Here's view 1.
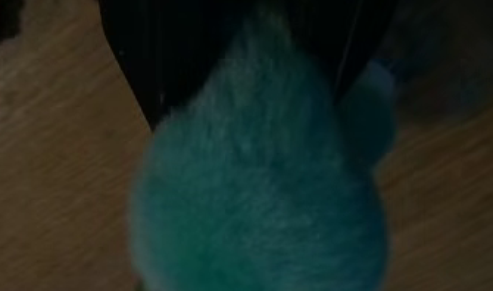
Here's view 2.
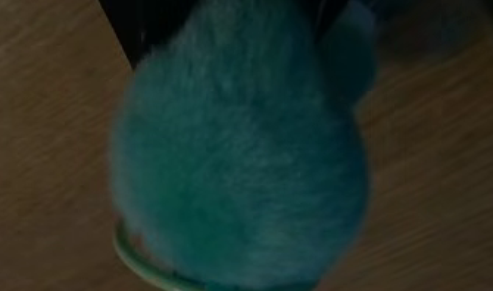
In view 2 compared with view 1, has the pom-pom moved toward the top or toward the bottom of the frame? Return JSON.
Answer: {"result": "toward the top"}
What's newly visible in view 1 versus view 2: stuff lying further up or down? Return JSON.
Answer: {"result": "up"}
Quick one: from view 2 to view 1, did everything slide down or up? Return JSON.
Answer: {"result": "down"}
